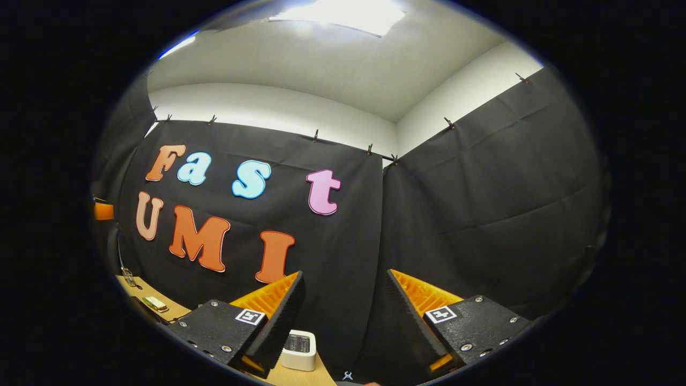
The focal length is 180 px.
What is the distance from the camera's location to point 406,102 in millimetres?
1671

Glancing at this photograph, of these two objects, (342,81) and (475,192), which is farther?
(342,81)

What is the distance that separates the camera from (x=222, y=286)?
554mm

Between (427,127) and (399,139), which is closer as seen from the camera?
(427,127)

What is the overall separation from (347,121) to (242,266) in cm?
192.9

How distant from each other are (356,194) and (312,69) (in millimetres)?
1771

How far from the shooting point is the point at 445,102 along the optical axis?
3.828 feet

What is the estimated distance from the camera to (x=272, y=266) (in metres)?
0.66

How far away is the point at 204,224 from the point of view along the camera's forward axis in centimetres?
58.5

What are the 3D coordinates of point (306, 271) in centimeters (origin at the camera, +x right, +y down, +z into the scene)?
(-17.0, 39.2, 71.1)

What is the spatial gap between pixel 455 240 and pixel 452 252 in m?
0.05

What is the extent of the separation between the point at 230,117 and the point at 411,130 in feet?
6.75

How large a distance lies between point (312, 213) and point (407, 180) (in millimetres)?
521

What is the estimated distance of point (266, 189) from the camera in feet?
2.42

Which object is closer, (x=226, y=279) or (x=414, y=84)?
(x=226, y=279)

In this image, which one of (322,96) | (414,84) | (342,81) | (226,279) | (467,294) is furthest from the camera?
(322,96)

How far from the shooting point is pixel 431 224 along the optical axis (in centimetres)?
64.5

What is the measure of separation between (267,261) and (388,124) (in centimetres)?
220.7

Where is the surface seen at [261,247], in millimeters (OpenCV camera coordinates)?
(-360, 256, 663)

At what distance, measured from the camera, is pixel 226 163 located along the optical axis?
0.74 m

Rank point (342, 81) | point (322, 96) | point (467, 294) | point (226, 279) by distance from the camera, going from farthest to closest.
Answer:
point (322, 96) > point (342, 81) > point (226, 279) > point (467, 294)

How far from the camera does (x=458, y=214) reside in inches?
20.85

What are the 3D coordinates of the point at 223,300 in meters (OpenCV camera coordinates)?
(-0.593, 0.582, 0.534)
